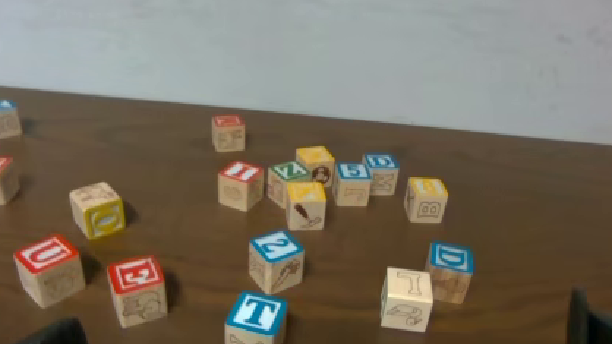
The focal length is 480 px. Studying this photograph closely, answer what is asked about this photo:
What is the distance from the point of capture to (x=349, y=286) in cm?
35.2

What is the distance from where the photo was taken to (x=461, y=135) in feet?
2.003

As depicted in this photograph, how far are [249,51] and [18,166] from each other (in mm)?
279

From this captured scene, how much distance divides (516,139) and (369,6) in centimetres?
25.7

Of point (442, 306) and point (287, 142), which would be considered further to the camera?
point (287, 142)

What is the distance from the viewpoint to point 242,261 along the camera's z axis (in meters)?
0.367

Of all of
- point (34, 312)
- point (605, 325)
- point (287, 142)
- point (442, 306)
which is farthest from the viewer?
point (287, 142)

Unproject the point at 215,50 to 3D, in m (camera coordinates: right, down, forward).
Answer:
(-0.109, -0.148, 0.589)

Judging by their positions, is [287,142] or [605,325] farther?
[287,142]

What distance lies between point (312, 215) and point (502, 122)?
0.349m

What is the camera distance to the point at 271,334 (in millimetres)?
269

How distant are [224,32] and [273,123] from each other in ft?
0.399

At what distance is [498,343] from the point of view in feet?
1.032

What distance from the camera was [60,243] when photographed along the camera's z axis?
1.058 ft

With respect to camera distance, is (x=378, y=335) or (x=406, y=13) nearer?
(x=378, y=335)

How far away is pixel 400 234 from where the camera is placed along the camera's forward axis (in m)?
0.412

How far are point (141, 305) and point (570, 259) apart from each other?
348 millimetres

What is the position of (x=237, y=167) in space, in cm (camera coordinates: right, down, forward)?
(-6.0, -0.4, 43.0)

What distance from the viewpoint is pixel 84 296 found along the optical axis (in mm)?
324

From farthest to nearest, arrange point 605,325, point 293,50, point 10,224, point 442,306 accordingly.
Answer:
point 293,50 → point 10,224 → point 442,306 → point 605,325

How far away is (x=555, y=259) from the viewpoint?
1.308 ft

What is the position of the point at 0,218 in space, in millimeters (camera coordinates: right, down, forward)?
(-246, 38, 389)

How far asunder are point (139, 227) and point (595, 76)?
55.8 cm
